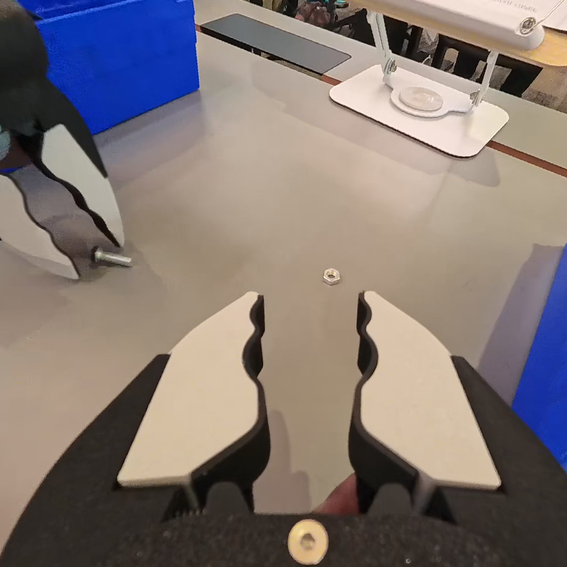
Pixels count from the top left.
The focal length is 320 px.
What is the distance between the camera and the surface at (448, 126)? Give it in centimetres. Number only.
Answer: 44.1
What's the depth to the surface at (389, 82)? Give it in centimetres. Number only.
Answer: 50.2
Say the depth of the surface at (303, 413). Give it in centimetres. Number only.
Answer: 20.9
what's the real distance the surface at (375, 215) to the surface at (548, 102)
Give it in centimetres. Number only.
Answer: 275.1
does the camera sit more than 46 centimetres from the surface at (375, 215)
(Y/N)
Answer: N.
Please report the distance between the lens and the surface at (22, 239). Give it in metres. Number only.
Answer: 0.238
